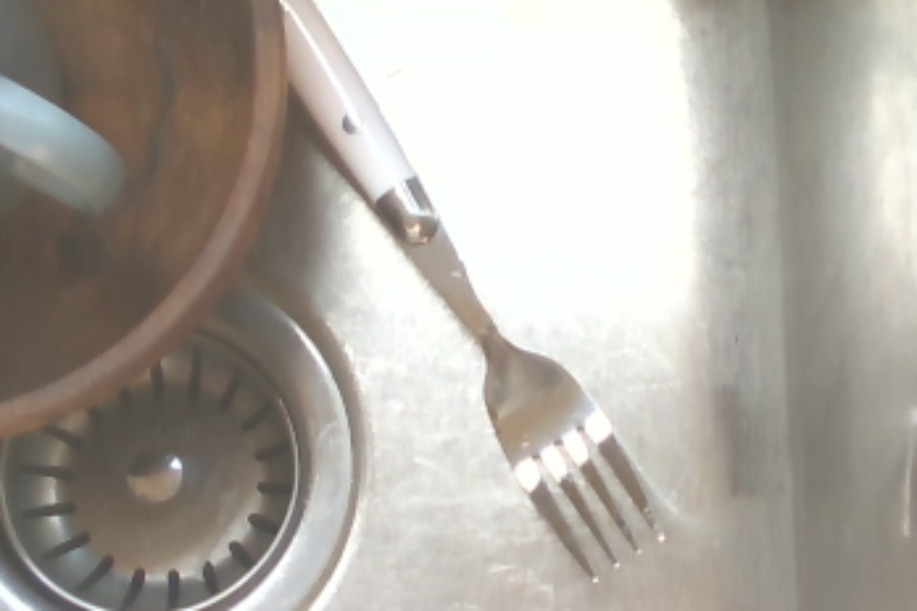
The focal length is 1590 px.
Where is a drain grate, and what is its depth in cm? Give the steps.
Pixel: (148, 506)
Opposite edges: (27, 570), (294, 426)
Size in the image = √((294 - 27)² + (570 - 426)²) = 303 px
Real size ≈ 8.0 cm
Distance from the camera = focal length × real size / size in the image = 1590 × 8.0 / 303 = 42.0 cm
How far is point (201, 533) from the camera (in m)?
0.42
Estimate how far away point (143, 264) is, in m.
0.41
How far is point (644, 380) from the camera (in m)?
0.41
